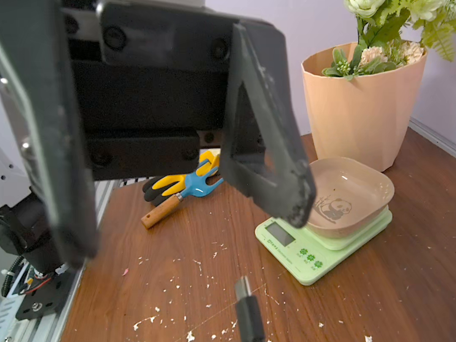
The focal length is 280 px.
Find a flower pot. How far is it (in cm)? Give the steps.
Location: (358, 112)
Edges: (307, 107), (412, 111)
Size in the image = sqrt((412 - 307)^2 + (111 - 107)^2) = 105 px
Physical size ≈ 16.7 cm
Depth = focal length * physical size / size in the image = 280 * 16.7 / 105 = 44.5 cm
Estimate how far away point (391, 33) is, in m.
0.423
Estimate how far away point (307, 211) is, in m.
0.091
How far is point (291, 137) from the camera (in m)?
0.095
